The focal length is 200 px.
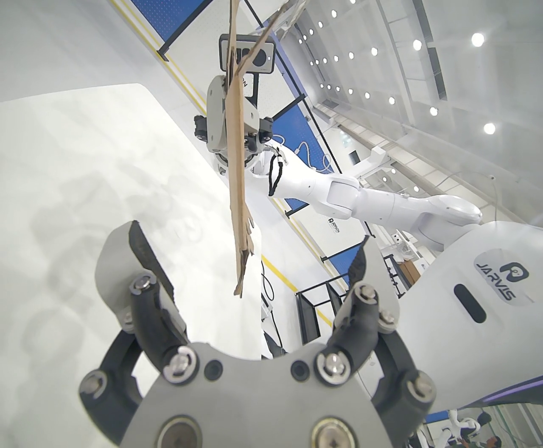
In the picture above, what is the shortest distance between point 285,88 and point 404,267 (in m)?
2.482

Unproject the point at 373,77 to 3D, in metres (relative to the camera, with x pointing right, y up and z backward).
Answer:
(2.601, 3.429, -4.415)

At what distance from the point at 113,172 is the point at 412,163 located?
18.848 feet

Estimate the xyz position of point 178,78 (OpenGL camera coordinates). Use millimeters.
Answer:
(-1024, 1894, -2491)

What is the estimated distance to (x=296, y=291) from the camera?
237.1cm

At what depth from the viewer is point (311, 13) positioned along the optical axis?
459.4cm

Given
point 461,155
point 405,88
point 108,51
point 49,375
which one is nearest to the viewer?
point 49,375

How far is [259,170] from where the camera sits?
35.4 centimetres

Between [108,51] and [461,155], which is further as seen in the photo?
[461,155]

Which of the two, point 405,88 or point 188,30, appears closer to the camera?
point 188,30

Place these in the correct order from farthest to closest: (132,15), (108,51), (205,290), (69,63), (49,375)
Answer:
(132,15), (108,51), (69,63), (205,290), (49,375)

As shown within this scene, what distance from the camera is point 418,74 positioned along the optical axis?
339.4cm

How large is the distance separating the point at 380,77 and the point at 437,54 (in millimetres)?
1519

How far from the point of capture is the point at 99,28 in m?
1.531

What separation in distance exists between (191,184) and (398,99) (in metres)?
5.557

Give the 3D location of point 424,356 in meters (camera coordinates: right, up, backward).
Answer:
(0.304, -0.238, -0.350)

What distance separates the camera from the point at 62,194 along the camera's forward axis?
244 millimetres

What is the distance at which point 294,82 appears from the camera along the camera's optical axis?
2.506 meters

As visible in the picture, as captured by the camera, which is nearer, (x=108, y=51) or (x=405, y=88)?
(x=108, y=51)

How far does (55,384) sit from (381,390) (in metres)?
0.260

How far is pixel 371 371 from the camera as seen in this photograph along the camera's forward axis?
0.408m

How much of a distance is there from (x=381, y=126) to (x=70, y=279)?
6516 millimetres

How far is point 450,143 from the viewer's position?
3.644 meters
